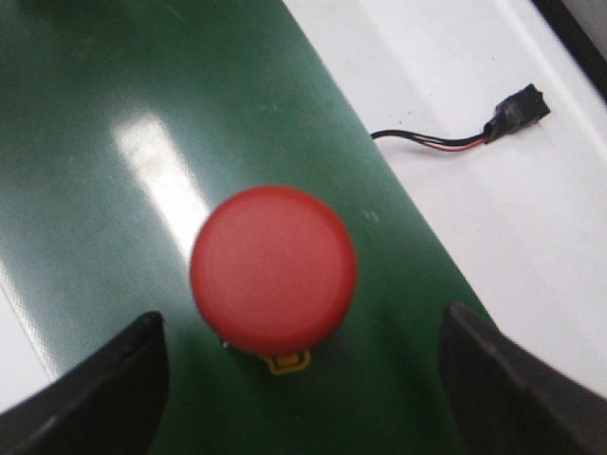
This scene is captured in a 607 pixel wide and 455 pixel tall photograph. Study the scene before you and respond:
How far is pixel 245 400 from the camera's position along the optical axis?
0.170 metres

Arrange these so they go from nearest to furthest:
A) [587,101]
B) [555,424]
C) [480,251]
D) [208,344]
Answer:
[555,424], [208,344], [480,251], [587,101]

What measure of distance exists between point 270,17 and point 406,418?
0.563ft

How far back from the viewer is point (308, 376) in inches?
6.85

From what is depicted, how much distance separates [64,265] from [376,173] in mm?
125

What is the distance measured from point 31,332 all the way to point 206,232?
99 millimetres

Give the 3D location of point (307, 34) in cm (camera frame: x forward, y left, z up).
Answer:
(27.9, -0.4, 10.8)

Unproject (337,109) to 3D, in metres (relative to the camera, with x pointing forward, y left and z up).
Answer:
(0.198, -0.016, 0.045)

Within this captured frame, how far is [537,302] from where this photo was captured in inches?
10.29

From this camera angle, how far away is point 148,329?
0.103m

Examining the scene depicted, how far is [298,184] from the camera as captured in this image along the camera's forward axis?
0.189 m

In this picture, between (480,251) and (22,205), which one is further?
(480,251)

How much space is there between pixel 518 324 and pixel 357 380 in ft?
0.420

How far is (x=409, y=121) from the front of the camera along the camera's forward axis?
0.274 m

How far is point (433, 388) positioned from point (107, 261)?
13.2 centimetres

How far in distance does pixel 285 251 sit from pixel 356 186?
0.088 metres

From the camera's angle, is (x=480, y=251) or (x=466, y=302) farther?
(x=480, y=251)

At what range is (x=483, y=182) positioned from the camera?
27.2 centimetres

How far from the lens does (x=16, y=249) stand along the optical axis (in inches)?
6.82

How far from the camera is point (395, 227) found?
0.621 ft

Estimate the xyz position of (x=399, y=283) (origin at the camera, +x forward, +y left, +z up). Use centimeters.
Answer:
(18.4, -3.9, -2.6)

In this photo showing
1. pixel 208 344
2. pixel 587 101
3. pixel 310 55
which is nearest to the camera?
pixel 208 344

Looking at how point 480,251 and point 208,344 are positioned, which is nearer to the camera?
point 208,344
